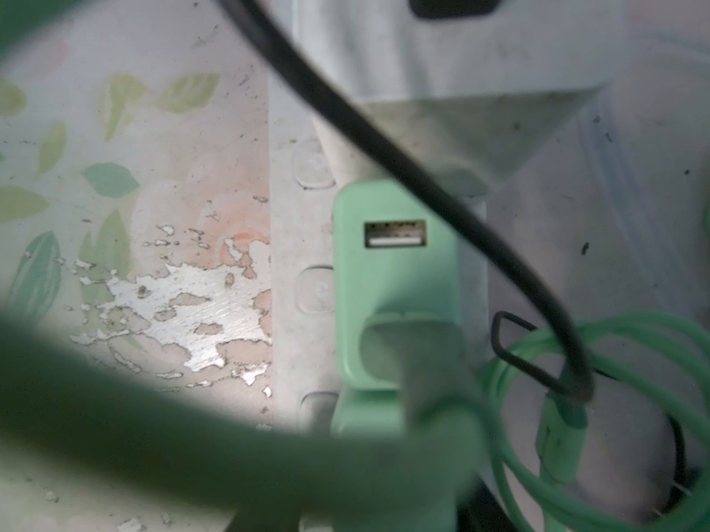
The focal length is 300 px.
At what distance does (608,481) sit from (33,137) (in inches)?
11.96

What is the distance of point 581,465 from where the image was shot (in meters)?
0.125

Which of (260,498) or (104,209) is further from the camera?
(104,209)

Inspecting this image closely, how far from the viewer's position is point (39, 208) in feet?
0.491

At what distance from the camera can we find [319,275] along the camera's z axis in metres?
0.107

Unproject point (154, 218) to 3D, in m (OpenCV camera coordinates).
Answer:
(-0.094, -0.020, 0.145)

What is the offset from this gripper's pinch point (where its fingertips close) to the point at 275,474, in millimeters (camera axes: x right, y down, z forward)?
(-23, -3, -15)

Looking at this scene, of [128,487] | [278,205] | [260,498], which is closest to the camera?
[260,498]

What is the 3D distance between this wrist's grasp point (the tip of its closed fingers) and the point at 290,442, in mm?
26

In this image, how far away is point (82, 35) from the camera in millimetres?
152

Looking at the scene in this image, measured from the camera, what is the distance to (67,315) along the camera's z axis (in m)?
0.146

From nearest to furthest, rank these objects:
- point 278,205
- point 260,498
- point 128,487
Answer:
point 260,498
point 278,205
point 128,487

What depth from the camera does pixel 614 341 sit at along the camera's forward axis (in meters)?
0.126

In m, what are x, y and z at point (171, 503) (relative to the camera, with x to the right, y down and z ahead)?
(-0.085, 0.104, 0.138)

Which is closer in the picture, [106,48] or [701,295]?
[701,295]

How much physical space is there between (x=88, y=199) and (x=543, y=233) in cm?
21.2

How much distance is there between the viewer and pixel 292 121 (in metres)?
0.111

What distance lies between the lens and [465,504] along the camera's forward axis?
0.063 metres

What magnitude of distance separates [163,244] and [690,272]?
236 millimetres

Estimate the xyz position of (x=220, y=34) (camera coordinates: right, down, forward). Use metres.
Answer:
(-0.063, -0.101, 0.147)

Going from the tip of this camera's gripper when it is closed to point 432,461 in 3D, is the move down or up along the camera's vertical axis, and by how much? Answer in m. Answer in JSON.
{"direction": "up", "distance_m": 0.017}

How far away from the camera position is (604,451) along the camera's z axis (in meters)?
0.124

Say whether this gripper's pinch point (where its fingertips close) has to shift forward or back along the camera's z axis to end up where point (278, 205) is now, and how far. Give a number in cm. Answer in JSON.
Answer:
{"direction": "forward", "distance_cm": 1.8}

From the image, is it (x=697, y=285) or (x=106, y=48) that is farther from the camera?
(x=106, y=48)

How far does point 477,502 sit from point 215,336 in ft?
0.396

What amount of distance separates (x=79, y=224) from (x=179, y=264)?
0.052 metres

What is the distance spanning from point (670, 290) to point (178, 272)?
221 mm
